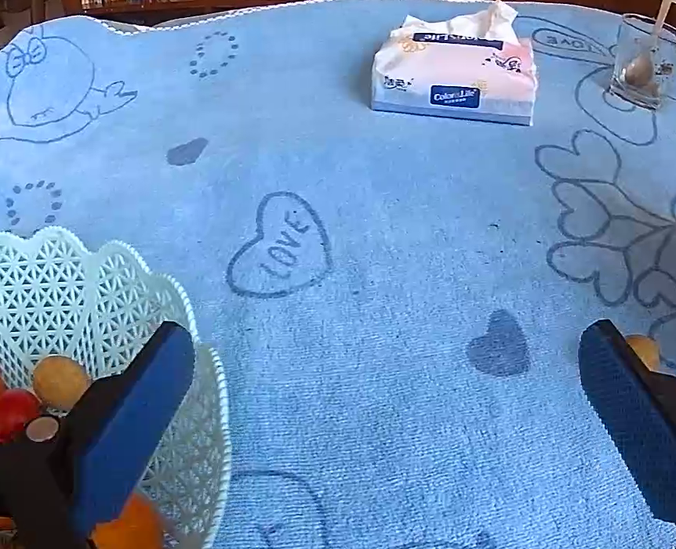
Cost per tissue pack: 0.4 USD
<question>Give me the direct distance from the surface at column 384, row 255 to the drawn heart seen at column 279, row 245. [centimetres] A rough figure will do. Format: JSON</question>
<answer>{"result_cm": 6}</answer>
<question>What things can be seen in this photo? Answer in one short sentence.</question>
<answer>There is a patterned cloth, a pack of tissues, a glass with a spoon in it, a basket with round fruit-like items, and the gripper's two jaws.</answer>
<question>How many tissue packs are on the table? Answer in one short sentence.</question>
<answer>There is one tissue pack on the table.</answer>
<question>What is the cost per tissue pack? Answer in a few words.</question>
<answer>0.4 USD per pack</answer>
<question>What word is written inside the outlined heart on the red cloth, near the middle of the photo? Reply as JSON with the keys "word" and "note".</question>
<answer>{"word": "LOVE", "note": "The cloth is blue, not red."}</answer>
